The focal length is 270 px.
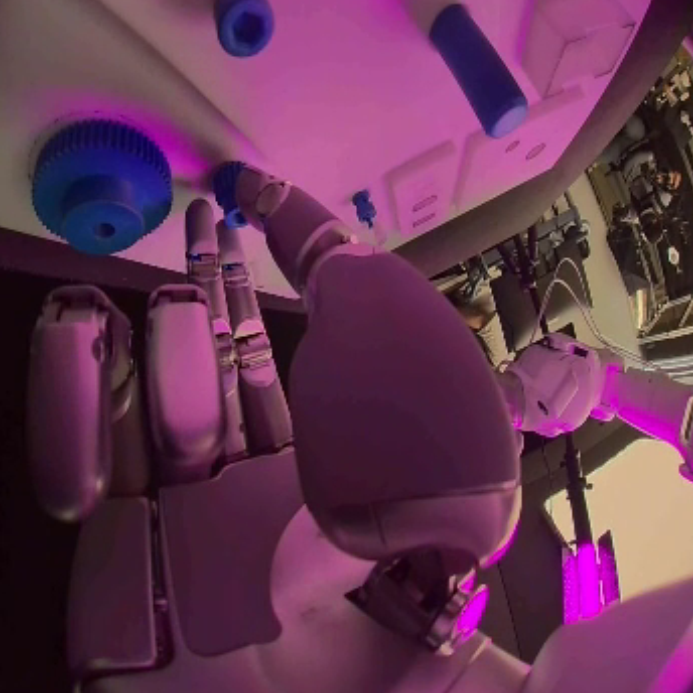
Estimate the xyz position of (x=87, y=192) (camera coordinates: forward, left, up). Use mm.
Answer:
(59, 90, 41)

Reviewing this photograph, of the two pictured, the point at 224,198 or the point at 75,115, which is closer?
the point at 75,115

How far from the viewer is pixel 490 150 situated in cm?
17.1

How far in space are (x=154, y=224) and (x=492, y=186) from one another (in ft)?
1.008

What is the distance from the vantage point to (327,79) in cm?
7.7

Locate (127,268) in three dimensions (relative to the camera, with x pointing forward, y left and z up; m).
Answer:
(0.154, 0.161, 0.042)

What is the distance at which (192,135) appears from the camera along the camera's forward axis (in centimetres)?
8.2

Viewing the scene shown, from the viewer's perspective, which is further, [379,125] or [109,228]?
[379,125]

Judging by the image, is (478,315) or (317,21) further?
(478,315)

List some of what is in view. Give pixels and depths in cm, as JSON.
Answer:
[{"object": "toothed wheel", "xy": [99, 184], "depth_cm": 6.2}]

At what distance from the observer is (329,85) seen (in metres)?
0.080

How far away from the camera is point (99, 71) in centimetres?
3.9

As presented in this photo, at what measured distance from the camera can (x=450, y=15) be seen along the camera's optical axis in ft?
0.195

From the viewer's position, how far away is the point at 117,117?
56mm

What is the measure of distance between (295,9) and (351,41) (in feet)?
0.076

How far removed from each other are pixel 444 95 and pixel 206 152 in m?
0.118

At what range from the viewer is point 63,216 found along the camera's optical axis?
0.059 meters

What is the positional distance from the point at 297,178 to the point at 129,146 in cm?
9.0
